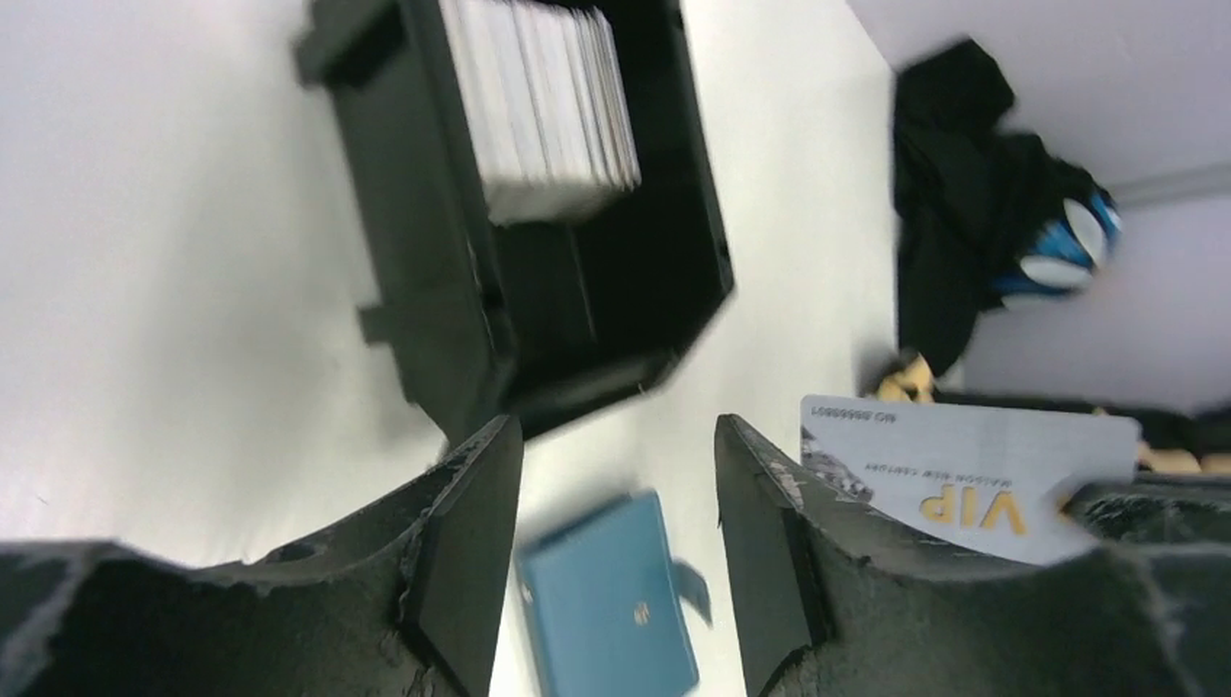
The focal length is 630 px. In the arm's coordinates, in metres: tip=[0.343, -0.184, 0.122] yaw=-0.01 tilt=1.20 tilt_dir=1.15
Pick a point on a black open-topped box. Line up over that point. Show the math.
Black open-topped box: at (540, 318)
Going straight down, the gripper lands at: (395, 435)
Gap right in the image ≈ 0.063 m
Gap up in the image ≈ 0.052 m
Image right, in the arm's axes = (cos(yaw), sin(yaw)) = (cos(-0.01), sin(-0.01)) = (1.000, -0.010)
Image up, in the arm's axes = (-sin(yaw), cos(yaw)) = (0.010, 1.000)
Move = gap right · image right + gap up · image up = 0.063 · (1.000, -0.010) + 0.052 · (0.010, 1.000) = (0.064, 0.051) m
Target = tip + move = (0.343, -0.184) + (0.064, 0.051) = (0.407, -0.133) m
Distance to move = √(0.064² + 0.051²) = 0.082 m
Lined up before moving (within 0.02 m)? 0.082 ≥ 0.02, so no
